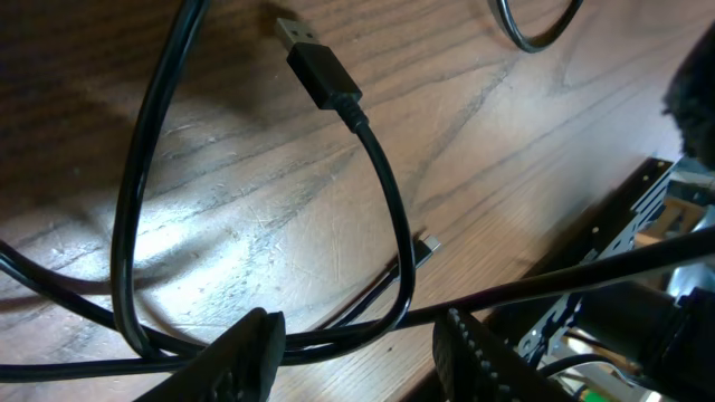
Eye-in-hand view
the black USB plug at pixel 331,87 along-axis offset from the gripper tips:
0.036 metres.
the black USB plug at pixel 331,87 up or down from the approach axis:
Up.
